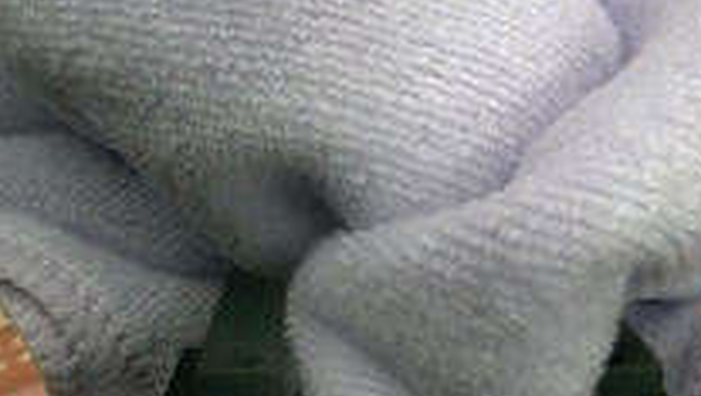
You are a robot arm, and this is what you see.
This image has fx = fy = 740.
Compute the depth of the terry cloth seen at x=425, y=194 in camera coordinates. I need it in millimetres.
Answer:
71
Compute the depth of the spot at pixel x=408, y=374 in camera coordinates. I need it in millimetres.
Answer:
73
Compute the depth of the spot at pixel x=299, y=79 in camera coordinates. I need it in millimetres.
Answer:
71
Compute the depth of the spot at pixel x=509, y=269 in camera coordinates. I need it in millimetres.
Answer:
64
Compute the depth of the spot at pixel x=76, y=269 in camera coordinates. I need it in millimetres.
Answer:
87
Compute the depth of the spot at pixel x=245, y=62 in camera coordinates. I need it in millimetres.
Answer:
72
